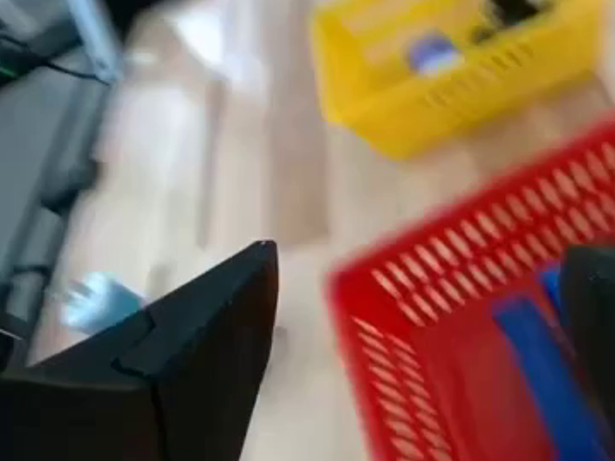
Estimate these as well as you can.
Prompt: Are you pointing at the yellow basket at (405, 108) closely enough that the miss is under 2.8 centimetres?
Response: Yes.

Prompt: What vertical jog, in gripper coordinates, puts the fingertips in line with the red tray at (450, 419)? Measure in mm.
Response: 119 millimetres down.

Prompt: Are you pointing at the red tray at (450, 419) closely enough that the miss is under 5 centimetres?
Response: No.

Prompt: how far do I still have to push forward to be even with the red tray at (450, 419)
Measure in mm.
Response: 81 millimetres.

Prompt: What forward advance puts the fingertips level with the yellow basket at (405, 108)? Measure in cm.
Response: 18.3 centimetres.

